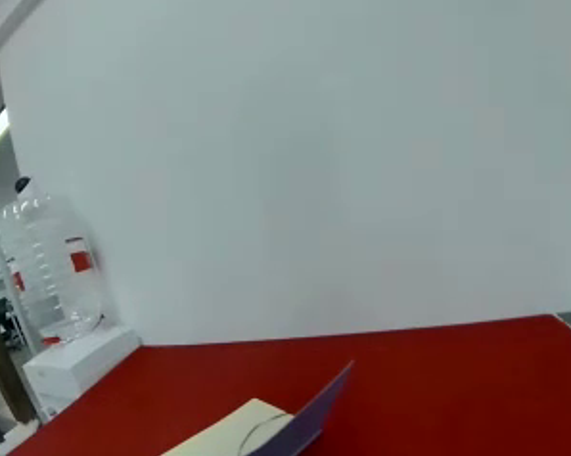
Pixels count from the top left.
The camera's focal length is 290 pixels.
camera to the notebook seen at (227, 435) longer than camera to the surface at (137, 303)? -> no
Say whether the surface at (290, 246) is located less than 37 centimeters from the camera that shot this. -> no
Measure the straight-line distance from the surface at (115, 343) to the notebook seen at (227, 435). [cm] Roughly is fine. Leave out the unit. -> 56
